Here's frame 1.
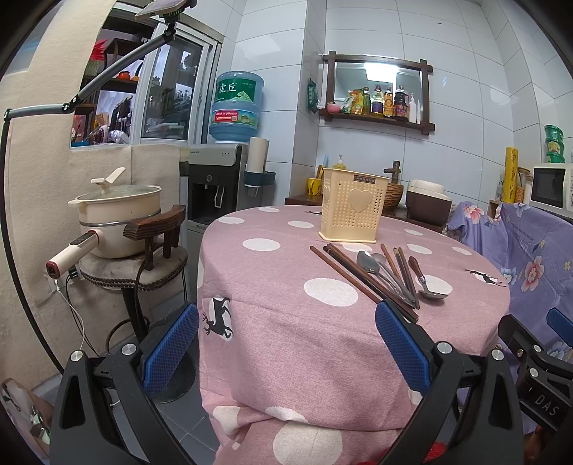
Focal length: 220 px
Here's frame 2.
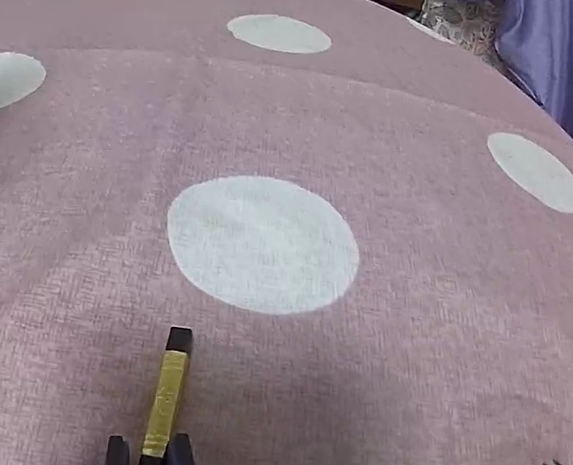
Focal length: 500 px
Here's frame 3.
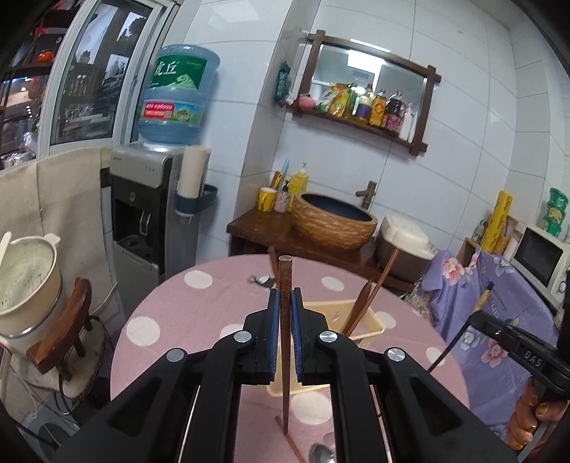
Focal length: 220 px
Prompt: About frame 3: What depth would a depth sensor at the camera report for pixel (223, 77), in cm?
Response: 69 cm

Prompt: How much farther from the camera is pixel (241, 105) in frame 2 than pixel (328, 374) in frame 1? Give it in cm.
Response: 7 cm

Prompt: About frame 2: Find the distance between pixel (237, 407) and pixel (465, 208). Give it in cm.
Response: 15 cm

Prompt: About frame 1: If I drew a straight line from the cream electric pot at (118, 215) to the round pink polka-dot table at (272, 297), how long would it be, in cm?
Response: 46 cm

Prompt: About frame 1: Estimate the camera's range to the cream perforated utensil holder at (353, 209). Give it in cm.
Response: 46 cm

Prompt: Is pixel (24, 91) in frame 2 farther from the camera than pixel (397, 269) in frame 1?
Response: No

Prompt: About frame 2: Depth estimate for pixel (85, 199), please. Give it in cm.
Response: 18 cm

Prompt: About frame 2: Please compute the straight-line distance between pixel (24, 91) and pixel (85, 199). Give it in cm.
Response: 10 cm

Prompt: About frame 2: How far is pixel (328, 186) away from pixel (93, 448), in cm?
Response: 14 cm

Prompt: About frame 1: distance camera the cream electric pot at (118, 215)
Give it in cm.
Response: 43 cm

